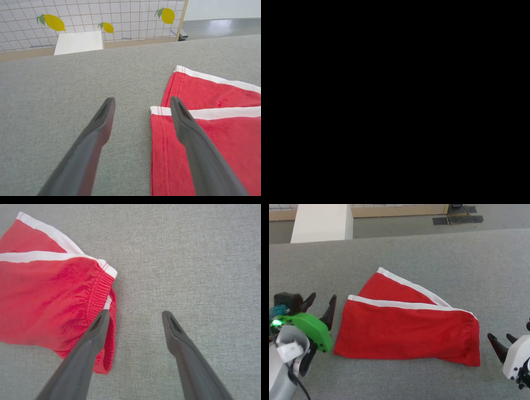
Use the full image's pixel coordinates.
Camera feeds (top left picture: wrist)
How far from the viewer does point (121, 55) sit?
30.7 cm

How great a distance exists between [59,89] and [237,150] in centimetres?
27.4

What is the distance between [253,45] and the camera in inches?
13.19

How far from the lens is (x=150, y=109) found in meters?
0.214

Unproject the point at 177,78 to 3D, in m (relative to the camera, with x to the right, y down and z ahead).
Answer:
(0.083, -0.035, 0.245)

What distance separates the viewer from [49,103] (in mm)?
225

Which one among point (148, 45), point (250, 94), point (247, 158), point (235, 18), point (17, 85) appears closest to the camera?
point (247, 158)

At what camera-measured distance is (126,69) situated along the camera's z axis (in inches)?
10.70

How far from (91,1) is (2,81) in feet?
1.799

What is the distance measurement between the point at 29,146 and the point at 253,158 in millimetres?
280

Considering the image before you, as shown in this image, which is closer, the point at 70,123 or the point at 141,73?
the point at 70,123

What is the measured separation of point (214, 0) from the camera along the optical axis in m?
0.875

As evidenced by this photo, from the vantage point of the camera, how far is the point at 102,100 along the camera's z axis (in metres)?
0.226

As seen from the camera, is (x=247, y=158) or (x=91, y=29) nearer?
(x=247, y=158)

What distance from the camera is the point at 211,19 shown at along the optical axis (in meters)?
0.978

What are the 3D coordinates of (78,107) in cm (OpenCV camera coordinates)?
(-7.9, 1.3, 21.9)

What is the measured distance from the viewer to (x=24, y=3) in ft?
1.924

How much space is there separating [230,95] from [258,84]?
8.2 centimetres

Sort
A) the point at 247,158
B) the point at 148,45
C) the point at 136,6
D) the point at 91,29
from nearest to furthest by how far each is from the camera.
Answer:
1. the point at 247,158
2. the point at 148,45
3. the point at 136,6
4. the point at 91,29

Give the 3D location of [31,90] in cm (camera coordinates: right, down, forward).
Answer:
(-16.7, -1.3, 24.4)

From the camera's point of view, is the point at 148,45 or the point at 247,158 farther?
the point at 148,45

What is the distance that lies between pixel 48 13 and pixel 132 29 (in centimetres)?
40.7

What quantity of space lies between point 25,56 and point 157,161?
92.2cm
